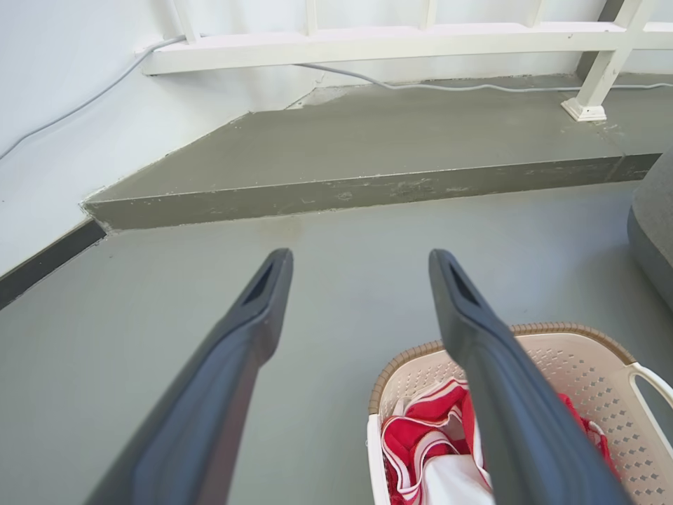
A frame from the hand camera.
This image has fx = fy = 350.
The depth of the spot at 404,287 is 22.0 inches.
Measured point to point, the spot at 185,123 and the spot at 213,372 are 27.9 inches apart.
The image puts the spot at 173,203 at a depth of 24.4 inches.
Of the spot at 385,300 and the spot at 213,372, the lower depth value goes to the spot at 213,372.
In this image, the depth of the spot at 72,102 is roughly 19.6 inches.
